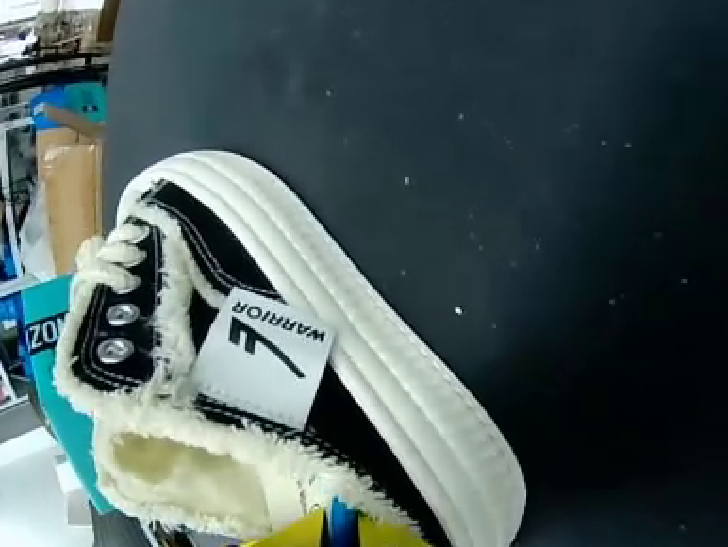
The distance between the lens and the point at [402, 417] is 10.1 centimeters.
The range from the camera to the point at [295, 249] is 14.0 centimeters.
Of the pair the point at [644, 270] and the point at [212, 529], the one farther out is the point at [212, 529].
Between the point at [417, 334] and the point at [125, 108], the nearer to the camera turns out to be the point at [417, 334].
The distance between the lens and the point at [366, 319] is 12.3 centimeters.
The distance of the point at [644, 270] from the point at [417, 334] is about 7.5 centimeters.
